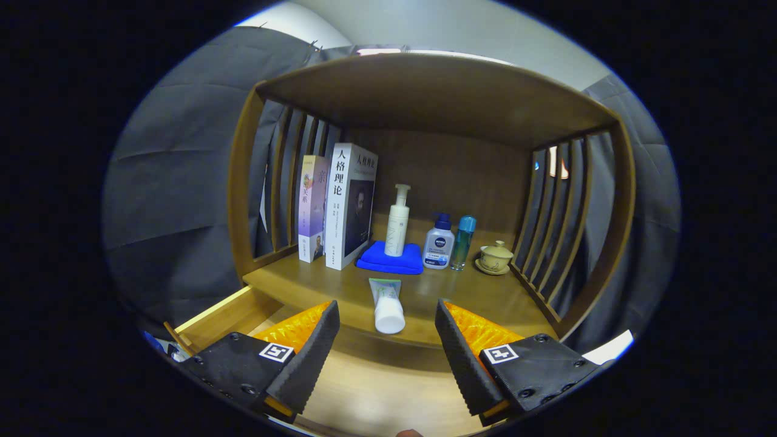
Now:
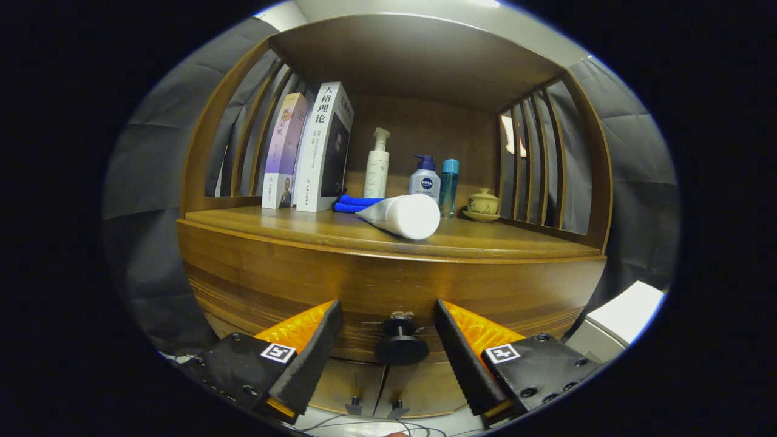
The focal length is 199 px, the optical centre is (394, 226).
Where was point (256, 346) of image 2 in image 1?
on the gripper
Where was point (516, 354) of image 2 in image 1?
on the gripper
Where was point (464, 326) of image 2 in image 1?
on the gripper
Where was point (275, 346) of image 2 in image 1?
on the gripper
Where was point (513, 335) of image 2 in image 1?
on the gripper
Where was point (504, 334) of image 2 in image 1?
on the gripper
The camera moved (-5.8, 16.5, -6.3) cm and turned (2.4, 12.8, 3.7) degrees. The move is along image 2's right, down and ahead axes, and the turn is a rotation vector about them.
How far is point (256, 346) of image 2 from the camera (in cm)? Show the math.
Match in image 1: it moves with the camera, so can't triangulate
Depth by eye ≈ 5.9 cm
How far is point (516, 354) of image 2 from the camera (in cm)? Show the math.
Match in image 1: it moves with the camera, so can't triangulate
Depth by eye ≈ 5.7 cm
